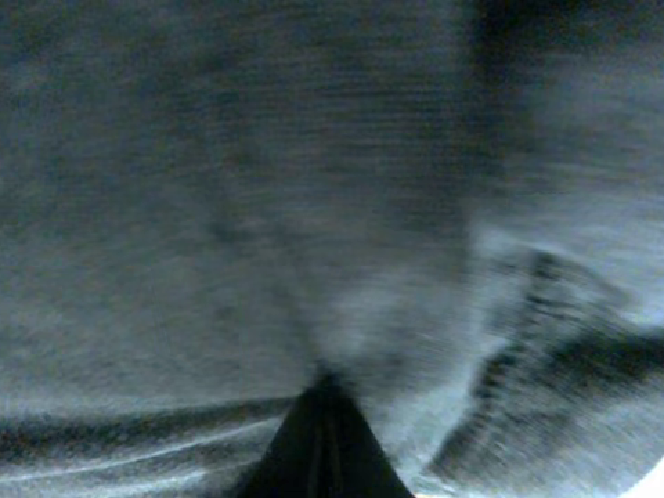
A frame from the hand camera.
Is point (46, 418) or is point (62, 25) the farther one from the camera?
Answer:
Point (46, 418).
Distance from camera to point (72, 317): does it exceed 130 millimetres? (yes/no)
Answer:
No.
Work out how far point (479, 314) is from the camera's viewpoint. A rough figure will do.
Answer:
98 millimetres.
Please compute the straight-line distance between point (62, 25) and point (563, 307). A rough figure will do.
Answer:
110 millimetres.
